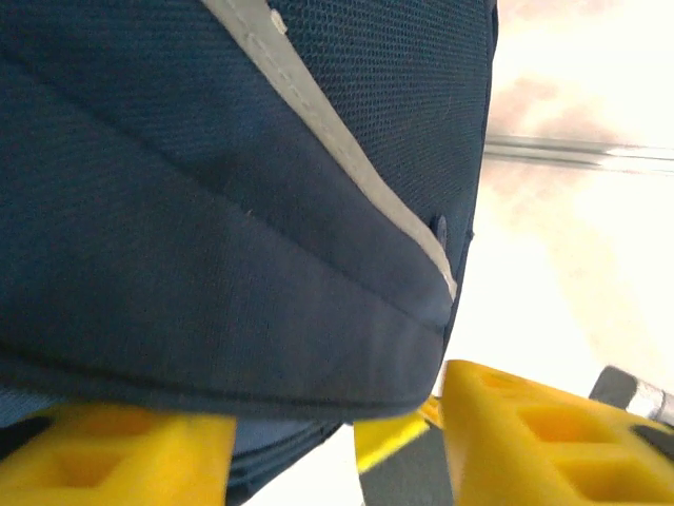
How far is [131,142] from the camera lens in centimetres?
6.5

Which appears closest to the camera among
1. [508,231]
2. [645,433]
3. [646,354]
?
[645,433]

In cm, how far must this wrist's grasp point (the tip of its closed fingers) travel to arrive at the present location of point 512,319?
64.3

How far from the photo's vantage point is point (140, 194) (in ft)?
0.217

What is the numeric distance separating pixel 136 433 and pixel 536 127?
77.8cm

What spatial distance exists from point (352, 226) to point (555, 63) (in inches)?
23.62

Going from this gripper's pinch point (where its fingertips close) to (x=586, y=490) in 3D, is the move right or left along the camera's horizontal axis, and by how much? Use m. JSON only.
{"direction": "right", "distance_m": 0.036}

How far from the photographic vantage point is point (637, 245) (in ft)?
2.096

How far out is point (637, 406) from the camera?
6.07 inches

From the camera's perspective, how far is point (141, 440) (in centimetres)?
5.9

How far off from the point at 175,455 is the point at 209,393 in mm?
15

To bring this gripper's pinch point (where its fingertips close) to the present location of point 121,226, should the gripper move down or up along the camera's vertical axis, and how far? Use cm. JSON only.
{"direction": "up", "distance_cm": 3.4}

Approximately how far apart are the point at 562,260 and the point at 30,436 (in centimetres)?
74.0

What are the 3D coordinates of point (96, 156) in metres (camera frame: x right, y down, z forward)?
(-0.036, -0.014, 0.061)

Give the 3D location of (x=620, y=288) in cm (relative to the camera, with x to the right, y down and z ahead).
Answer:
(43.7, 5.7, 62.5)

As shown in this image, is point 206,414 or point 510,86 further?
point 510,86

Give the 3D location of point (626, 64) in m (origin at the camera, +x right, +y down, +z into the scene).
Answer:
(0.375, -0.240, 0.527)

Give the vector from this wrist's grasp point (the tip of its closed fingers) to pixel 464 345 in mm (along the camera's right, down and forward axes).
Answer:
(212, 125, 583)

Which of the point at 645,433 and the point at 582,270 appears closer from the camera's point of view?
the point at 645,433

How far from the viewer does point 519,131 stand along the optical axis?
0.729m

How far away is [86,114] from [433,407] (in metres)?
0.170

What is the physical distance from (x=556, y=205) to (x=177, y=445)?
774mm

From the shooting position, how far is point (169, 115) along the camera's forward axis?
6.8 cm

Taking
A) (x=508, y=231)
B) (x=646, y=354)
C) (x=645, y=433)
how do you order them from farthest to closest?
(x=508, y=231) → (x=646, y=354) → (x=645, y=433)

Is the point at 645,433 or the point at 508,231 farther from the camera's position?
the point at 508,231

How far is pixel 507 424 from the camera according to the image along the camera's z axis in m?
0.064

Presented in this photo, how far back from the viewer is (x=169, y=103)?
2.65 inches
